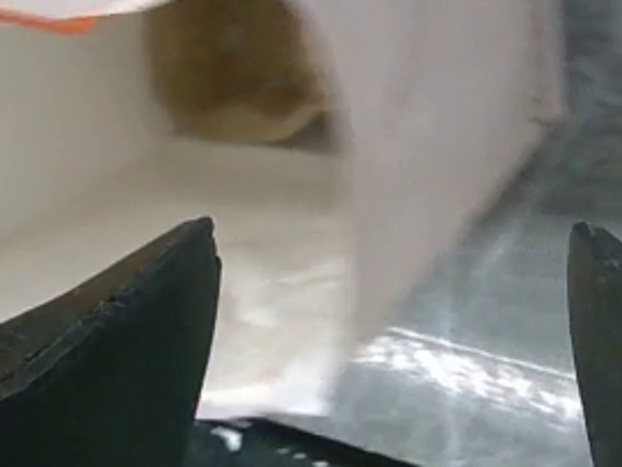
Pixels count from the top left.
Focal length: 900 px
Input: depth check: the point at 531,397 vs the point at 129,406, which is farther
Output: the point at 531,397
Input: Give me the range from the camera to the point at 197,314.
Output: 5.6 in
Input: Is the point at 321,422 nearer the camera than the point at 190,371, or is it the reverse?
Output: the point at 190,371
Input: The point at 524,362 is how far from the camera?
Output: 17.9 in
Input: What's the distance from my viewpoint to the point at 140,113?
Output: 17.6 in
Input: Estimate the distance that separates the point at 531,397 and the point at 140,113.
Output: 9.4 in
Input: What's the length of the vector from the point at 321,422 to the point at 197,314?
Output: 15.0 in
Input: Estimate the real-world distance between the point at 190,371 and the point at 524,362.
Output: 13.4 in
